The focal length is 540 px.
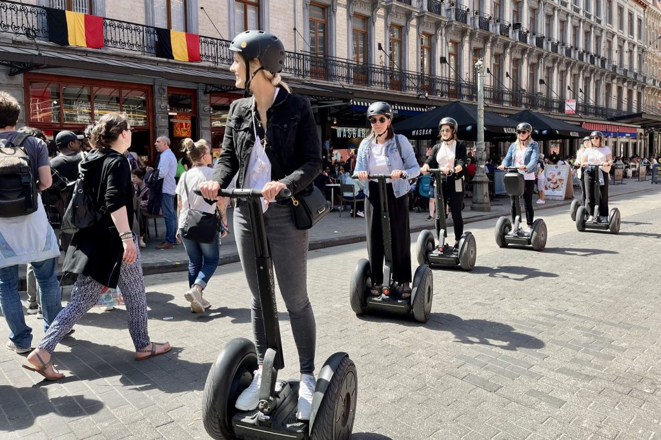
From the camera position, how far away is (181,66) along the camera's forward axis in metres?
15.6

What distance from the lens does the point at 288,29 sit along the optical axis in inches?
760

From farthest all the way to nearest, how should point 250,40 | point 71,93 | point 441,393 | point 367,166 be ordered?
point 71,93 > point 367,166 > point 441,393 > point 250,40

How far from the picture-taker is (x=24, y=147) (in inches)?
156

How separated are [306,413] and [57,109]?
13392 millimetres

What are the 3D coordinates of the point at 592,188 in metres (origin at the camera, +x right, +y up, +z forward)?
(4.92, 0.60, 10.23)

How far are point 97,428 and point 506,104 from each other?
31.7 metres

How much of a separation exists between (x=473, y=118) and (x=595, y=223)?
6.32m

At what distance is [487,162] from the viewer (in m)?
21.5

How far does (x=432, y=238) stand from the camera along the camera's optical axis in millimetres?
6938

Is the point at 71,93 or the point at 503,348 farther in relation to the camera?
the point at 71,93

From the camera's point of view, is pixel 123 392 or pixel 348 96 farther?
pixel 348 96

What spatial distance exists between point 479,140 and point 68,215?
1268 centimetres

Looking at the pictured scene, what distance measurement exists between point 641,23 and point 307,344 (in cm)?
6071

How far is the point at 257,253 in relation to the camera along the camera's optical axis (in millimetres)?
2424

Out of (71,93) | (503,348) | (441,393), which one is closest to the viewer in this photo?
(441,393)

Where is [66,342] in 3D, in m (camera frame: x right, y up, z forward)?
(-2.15, -1.00, 4.44)

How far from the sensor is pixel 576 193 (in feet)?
68.9

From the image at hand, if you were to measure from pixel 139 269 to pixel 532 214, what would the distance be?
6.47 metres

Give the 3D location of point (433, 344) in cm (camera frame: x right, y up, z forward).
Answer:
(79, -96, 421)

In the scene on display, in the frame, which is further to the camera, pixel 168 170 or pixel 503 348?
pixel 168 170

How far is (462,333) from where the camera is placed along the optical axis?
4469 millimetres

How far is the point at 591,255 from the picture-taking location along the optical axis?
7863 millimetres
